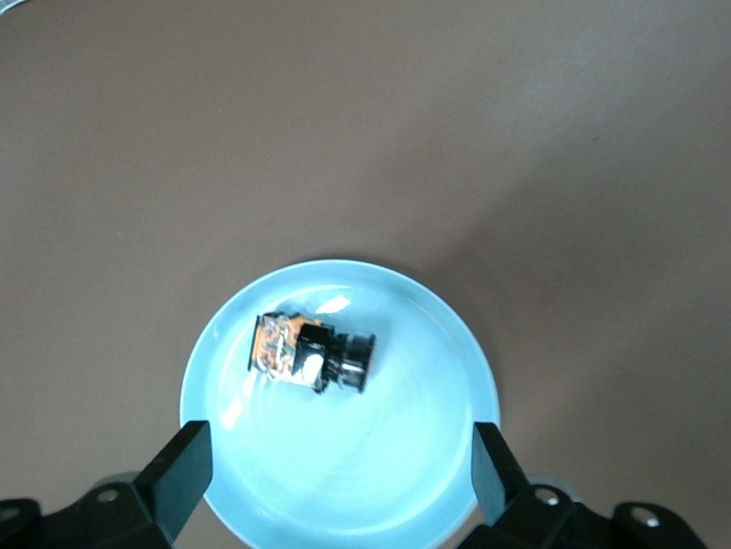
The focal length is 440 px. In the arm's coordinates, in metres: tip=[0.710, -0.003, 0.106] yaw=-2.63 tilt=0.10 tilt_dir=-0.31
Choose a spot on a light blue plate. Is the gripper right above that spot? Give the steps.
Light blue plate: pixel (423, 479)
Where the gripper would land: (360, 391)
Offset right in the image ≈ 0.034 m
Offset up in the image ≈ -0.059 m
Image right, in the arm's axes = (cos(yaw), sin(yaw)) = (cos(-2.63), sin(-2.63)) = (-0.872, -0.490)
Image up, in the arm's axes = (-sin(yaw), cos(yaw)) = (0.490, -0.872)
Move = offset right × image right + offset up × image up = 0.034 × (-0.872, -0.490) + (-0.059) × (0.490, -0.872) = (-0.059, 0.035) m
Target = tip + move = (0.710, -0.003) + (-0.059, 0.035) = (0.651, 0.032) m
Distance to move = √((-0.059)² + 0.035²) = 0.069 m
Lined up (within 0.02 m)? 0.069 ≥ 0.02, so no
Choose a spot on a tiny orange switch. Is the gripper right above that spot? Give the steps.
Tiny orange switch: pixel (312, 353)
Where the gripper would land: (360, 391)
Offset right in the image ≈ -0.026 m
Offset up in the image ≈ 0.021 m
Image right, in the arm's axes = (cos(yaw), sin(yaw)) = (cos(-2.63), sin(-2.63)) = (-0.872, -0.490)
Image up, in the arm's axes = (-sin(yaw), cos(yaw)) = (0.490, -0.872)
Move = offset right × image right + offset up × image up = -0.026 × (-0.872, -0.490) + 0.021 × (0.490, -0.872) = (0.033, -0.006) m
Target = tip + move = (0.710, -0.003) + (0.033, -0.006) = (0.743, -0.009) m
Distance to move = √(0.033² + (-0.006)²) = 0.034 m
Lined up (within 0.02 m)? 0.034 ≥ 0.02, so no
